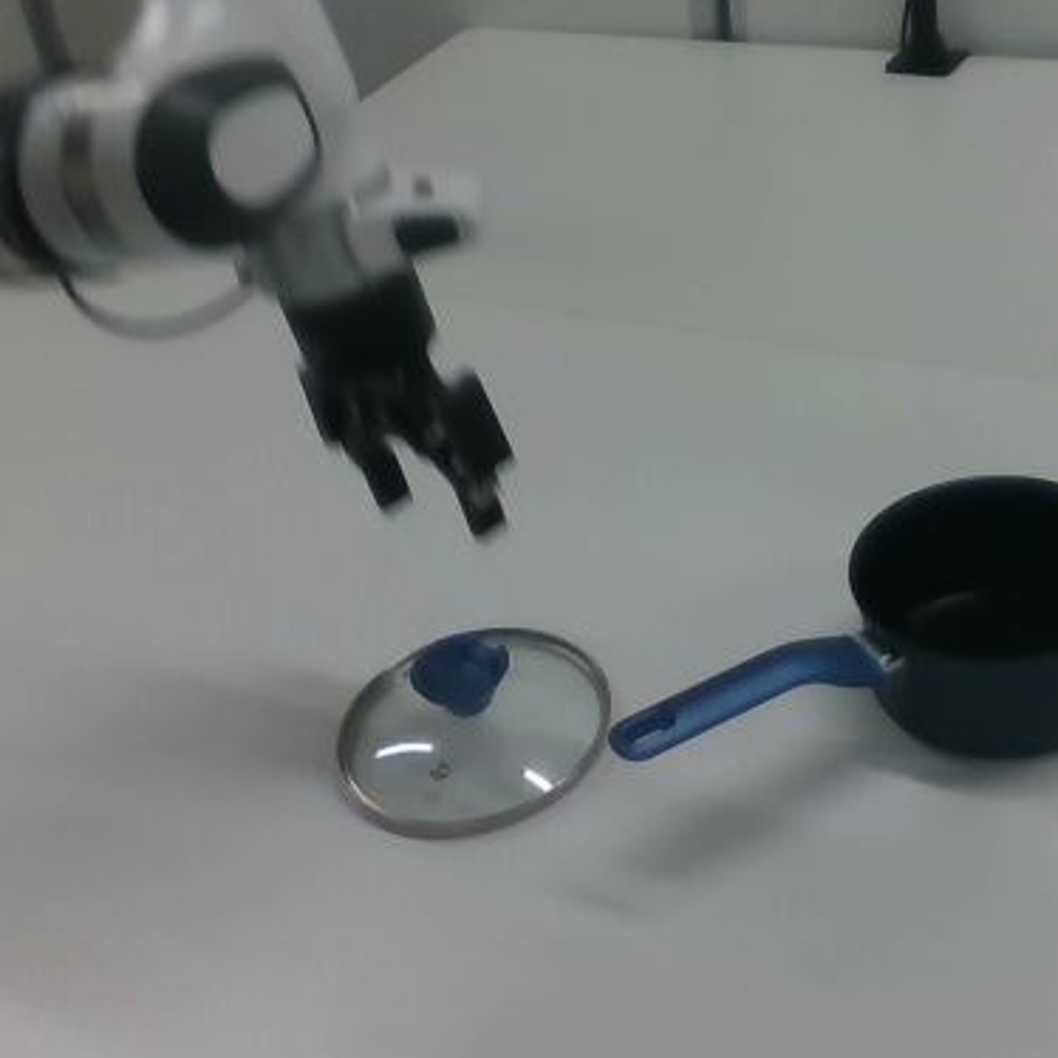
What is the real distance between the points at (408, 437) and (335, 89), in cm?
19.5
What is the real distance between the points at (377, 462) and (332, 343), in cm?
12.8
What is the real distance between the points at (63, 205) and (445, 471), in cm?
25.5
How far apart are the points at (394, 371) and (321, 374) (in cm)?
4.1
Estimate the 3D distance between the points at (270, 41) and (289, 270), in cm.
11.9
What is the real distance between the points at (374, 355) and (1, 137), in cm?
21.5
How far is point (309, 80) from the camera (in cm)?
85.1
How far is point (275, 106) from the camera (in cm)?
80.9
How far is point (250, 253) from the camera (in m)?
0.89
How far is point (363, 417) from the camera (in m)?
0.97
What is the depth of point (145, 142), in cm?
76.4
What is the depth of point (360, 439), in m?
0.99
